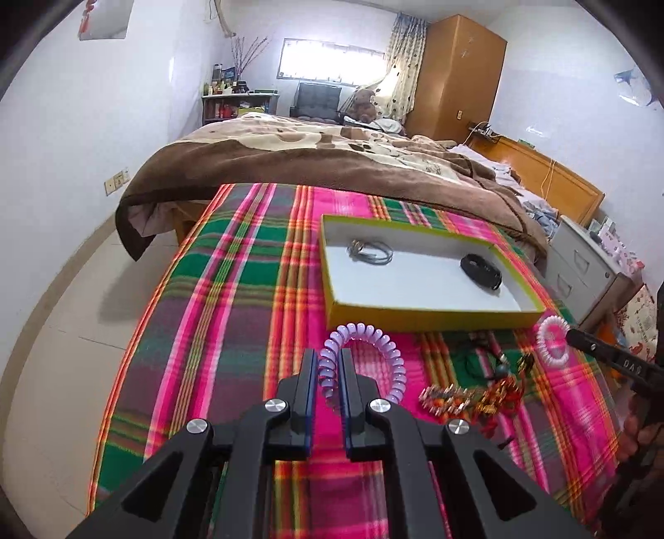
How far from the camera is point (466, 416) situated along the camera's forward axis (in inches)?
6.50

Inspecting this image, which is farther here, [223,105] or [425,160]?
[223,105]

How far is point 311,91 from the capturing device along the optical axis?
2.102 m

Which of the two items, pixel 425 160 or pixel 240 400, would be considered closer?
pixel 240 400

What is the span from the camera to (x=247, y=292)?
22.6cm

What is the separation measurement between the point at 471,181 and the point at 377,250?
1.168m

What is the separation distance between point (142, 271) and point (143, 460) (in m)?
1.086

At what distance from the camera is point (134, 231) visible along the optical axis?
700mm

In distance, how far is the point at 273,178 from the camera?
2.179 ft

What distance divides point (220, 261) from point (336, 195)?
10.12 inches

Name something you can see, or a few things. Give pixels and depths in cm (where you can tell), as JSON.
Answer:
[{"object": "purple spiral hair tie", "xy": [384, 340]}, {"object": "brown blanket", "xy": [315, 153], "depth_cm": 77.1}, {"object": "thin grey bracelet", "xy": [371, 251]}, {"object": "shallow yellow-green box", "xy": [431, 319], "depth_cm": 21.0}, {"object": "black band", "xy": [481, 270]}, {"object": "pink tie", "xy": [552, 342]}]

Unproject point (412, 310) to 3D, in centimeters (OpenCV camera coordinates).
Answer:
(6.7, 1.7, 19.8)

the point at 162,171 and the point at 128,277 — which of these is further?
the point at 128,277

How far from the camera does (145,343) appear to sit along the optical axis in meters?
0.163

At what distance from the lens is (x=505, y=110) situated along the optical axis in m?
1.428

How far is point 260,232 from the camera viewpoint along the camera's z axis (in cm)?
30.4

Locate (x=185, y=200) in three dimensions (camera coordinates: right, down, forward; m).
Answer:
(-0.446, -0.277, 0.665)

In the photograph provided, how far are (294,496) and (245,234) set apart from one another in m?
0.276
